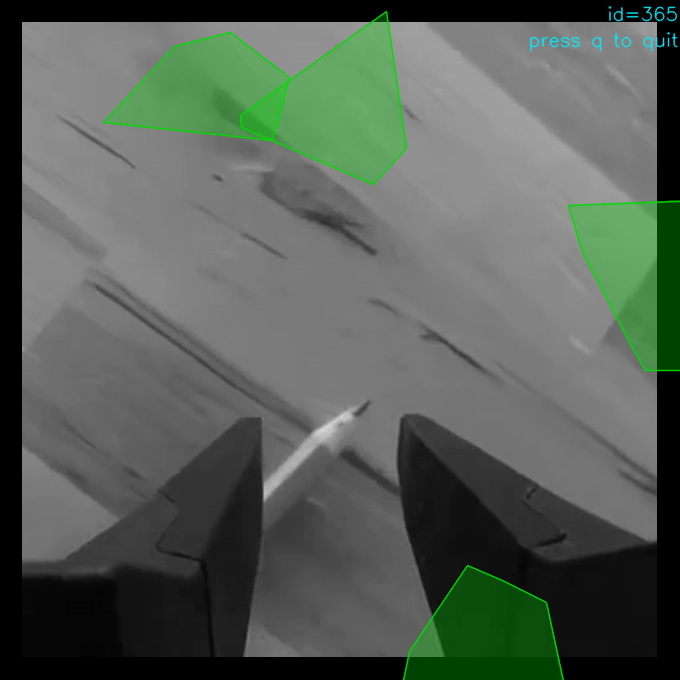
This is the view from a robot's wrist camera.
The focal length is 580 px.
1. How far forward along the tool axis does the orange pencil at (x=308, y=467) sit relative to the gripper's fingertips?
1.2cm.
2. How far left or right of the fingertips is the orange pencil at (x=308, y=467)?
Left by 0.3cm.
